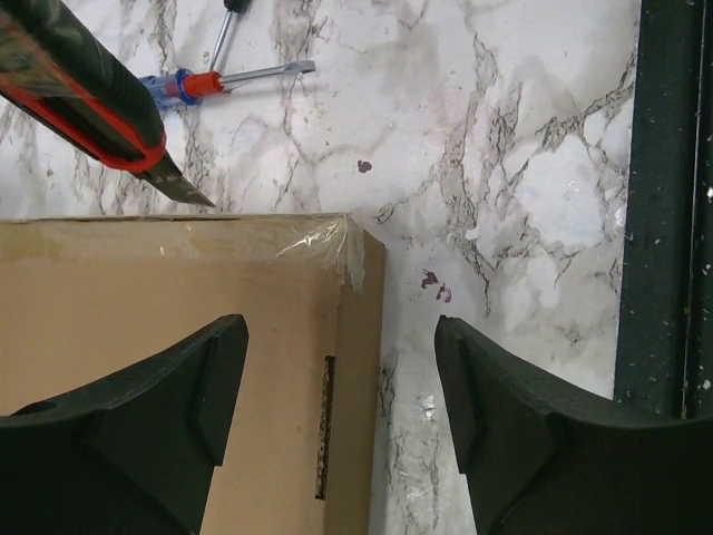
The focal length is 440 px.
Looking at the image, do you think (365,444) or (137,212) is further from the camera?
(137,212)

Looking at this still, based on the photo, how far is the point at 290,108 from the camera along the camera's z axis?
28.5 centimetres

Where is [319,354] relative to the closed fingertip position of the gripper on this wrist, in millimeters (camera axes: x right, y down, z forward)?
(-11, 17, 42)

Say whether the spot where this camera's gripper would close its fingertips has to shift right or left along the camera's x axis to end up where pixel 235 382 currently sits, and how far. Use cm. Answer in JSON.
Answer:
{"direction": "left", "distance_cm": 3.3}

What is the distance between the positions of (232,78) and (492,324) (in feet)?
0.761

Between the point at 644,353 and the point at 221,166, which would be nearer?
the point at 644,353

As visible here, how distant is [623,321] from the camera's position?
20.7cm

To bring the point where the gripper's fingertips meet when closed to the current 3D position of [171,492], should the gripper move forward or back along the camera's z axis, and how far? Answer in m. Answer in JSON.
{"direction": "back", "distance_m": 0.058}

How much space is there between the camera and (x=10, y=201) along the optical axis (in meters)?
0.370

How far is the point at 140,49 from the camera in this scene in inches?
13.36

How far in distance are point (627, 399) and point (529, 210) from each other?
10.2 cm

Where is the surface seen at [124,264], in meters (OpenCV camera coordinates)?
(-0.128, -0.004, 0.234)

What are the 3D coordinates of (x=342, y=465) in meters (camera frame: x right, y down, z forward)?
(-0.008, 0.088, 0.200)

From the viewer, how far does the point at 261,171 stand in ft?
0.941

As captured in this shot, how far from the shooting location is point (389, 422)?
238mm

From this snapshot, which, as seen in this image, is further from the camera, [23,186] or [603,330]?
[23,186]

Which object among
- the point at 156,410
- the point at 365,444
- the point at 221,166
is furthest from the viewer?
the point at 221,166

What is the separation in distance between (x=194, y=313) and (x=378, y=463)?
0.415 feet

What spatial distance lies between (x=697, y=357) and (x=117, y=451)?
229mm

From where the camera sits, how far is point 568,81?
0.229 metres

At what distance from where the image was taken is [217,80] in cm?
29.0

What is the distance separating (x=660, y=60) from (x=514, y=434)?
0.741ft

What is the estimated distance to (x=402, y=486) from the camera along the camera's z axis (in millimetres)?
232

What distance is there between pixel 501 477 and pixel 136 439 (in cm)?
7.0

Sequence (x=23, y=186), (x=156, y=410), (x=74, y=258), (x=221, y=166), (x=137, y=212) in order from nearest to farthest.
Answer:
(x=156, y=410) → (x=74, y=258) → (x=221, y=166) → (x=137, y=212) → (x=23, y=186)

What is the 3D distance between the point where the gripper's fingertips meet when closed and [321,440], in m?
0.065

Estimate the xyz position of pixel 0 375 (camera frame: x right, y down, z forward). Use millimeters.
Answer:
(-215, 61, 258)
